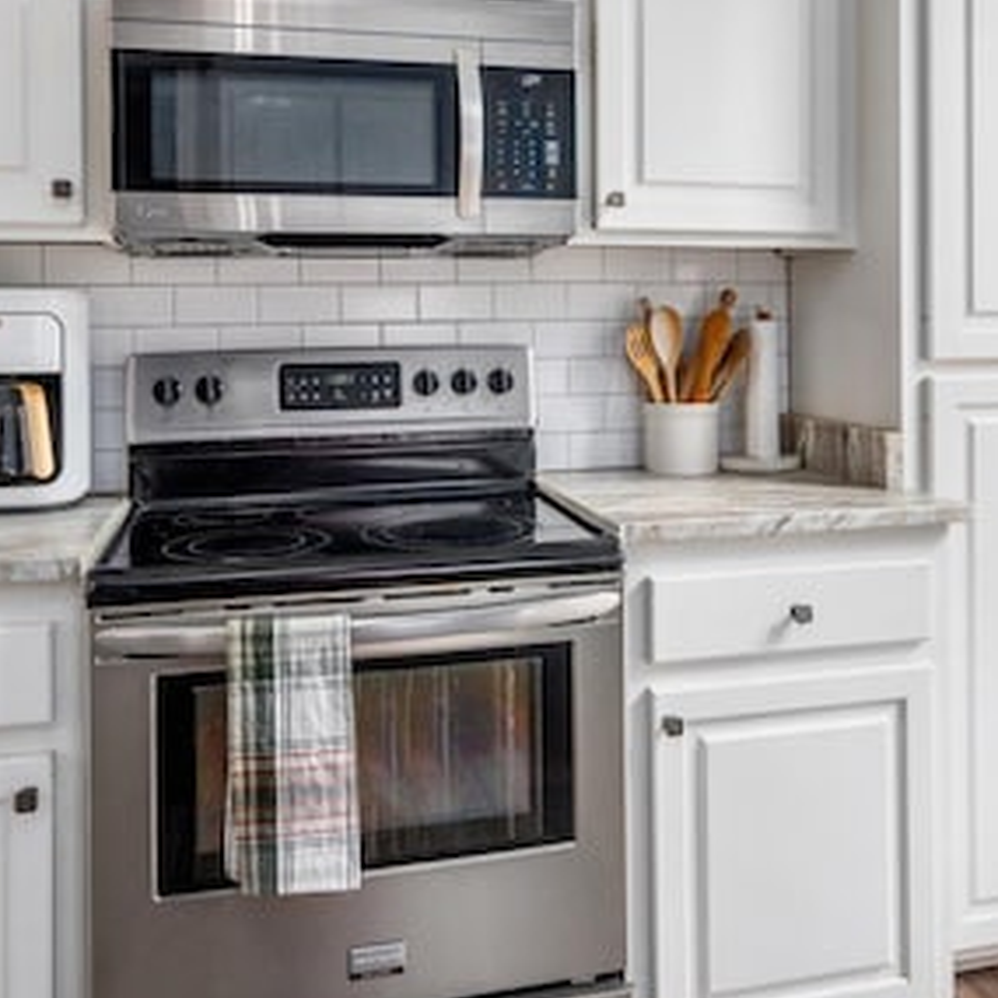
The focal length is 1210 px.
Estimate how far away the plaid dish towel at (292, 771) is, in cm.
157.8
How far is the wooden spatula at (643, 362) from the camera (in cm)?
238.1
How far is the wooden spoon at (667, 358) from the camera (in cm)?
240.8
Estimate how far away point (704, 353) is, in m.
2.39
